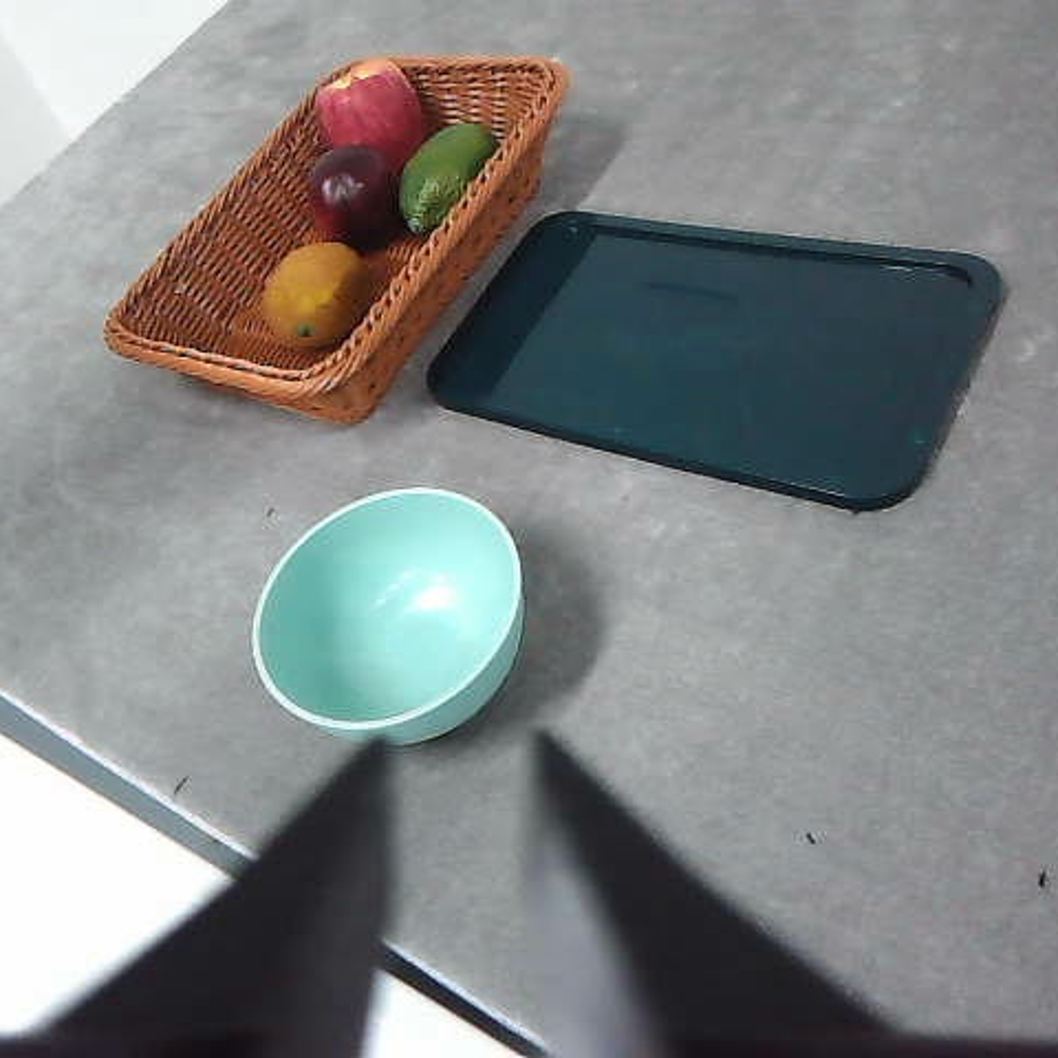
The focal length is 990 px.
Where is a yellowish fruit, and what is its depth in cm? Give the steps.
Position in the image: (314, 294)
Edge pixels: (283, 342), (347, 247)
Apparent size = √((347 − 283)² + (342 − 247)²) = 115 px
Real size ≈ 6.6 cm
Depth = focal length × real size / apparent size = 990 × 6.6 / 115 = 56.8 cm
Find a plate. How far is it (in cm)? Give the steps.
Position in the image: (715, 353)
Edge pixels: (493, 282), (962, 395)
Apparent size = √((962 − 493)² + (395 − 282)²) = 482 px
Real size ≈ 26.8 cm
Depth = focal length × real size / apparent size = 990 × 26.8 / 482 = 55.0 cm
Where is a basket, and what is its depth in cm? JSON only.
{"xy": [208, 311], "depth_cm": 63.5}
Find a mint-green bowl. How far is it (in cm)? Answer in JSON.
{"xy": [393, 611], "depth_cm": 46.5}
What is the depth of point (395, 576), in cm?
46.4
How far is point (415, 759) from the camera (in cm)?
43.2
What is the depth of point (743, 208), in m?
0.58
